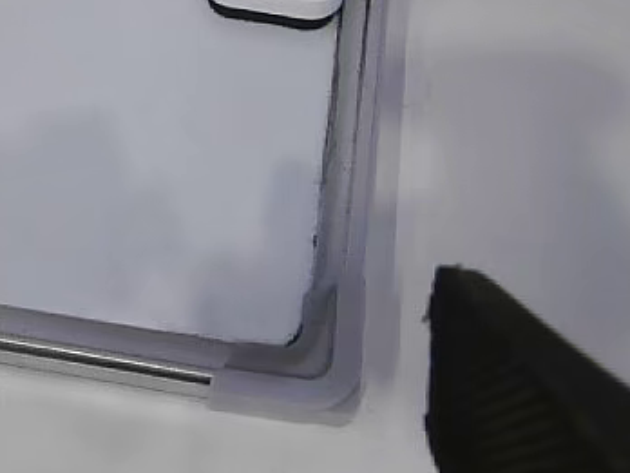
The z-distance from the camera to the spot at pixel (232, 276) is 314 mm.
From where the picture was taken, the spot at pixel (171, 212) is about 323 mm away.
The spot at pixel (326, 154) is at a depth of 339 mm.
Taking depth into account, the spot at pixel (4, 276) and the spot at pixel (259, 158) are 103 mm apart.
